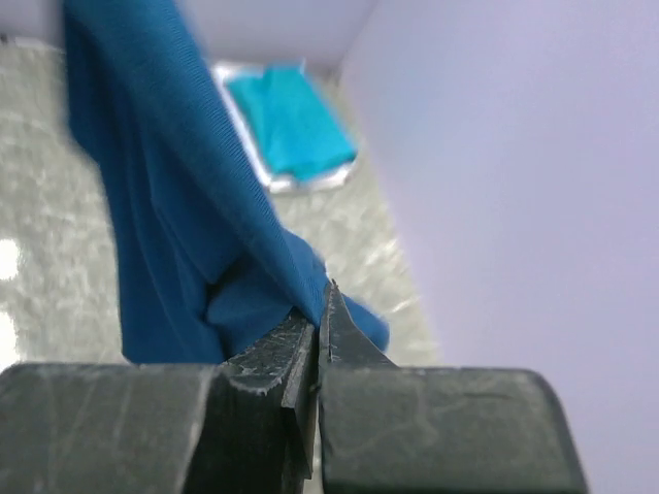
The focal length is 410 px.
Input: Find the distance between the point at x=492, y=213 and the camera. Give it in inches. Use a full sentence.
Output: From the viewpoint of this photo, the point at x=492, y=213 is 24.1 in away.
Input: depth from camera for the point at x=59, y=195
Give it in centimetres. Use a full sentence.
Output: In this image, the depth of the point at x=59, y=195 is roughly 59.0 cm.
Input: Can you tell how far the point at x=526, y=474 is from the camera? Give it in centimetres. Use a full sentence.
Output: The range from the camera to the point at x=526, y=474 is 2.8 cm.
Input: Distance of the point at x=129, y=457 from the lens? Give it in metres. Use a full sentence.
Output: Relative to the camera, the point at x=129, y=457 sits at a depth of 0.030 m.
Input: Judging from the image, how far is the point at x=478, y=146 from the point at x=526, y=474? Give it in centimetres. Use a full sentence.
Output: The segment joining the point at x=478, y=146 and the point at x=526, y=474 has a length of 65.9 cm.
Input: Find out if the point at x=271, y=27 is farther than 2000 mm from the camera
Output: No
